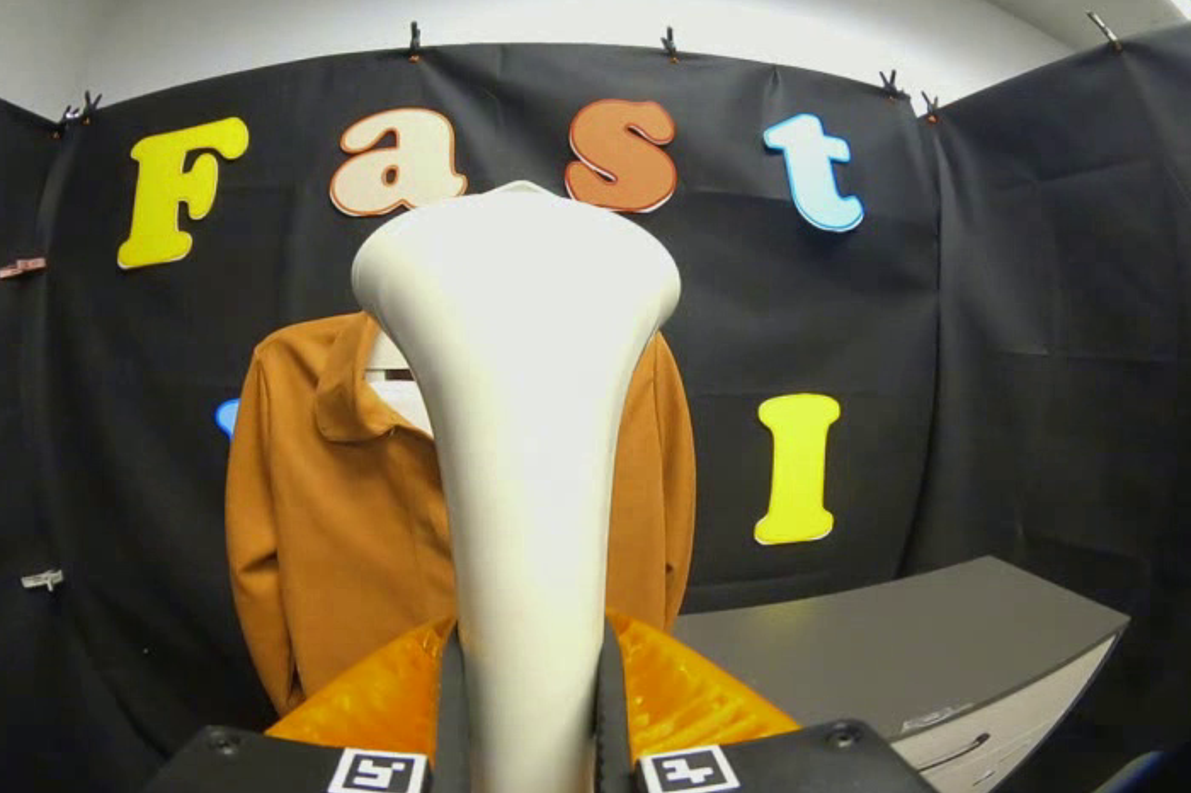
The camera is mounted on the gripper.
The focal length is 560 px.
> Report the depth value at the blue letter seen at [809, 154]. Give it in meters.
0.875
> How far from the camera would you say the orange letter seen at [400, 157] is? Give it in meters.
0.843
